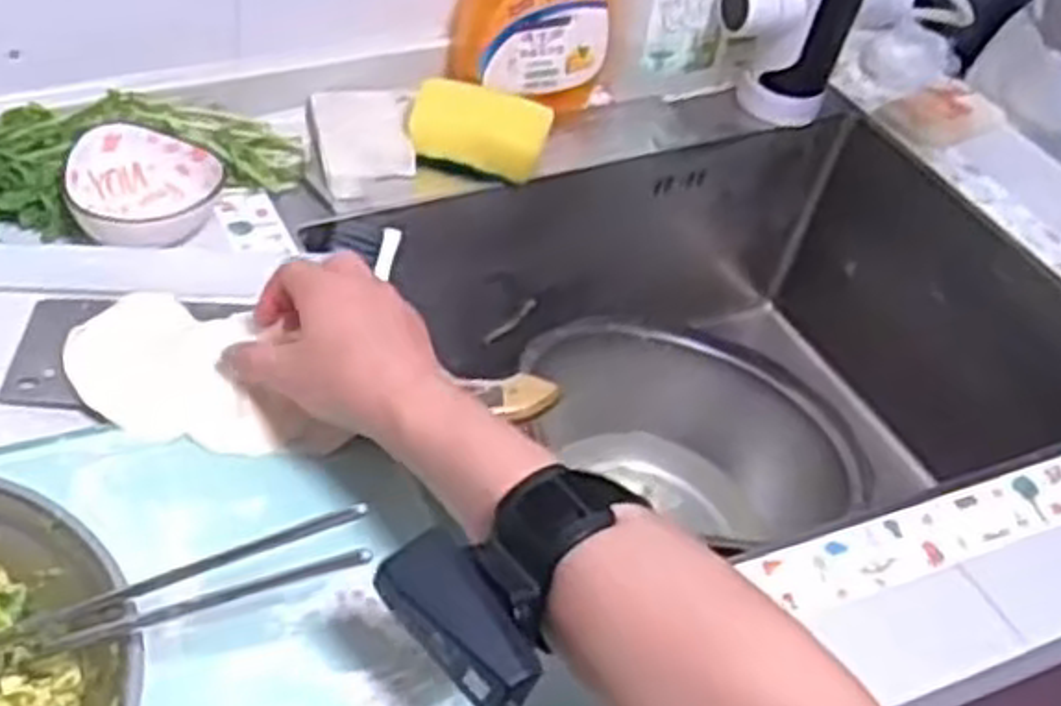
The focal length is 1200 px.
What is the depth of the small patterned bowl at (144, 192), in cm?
73.2
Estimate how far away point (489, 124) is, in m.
0.781
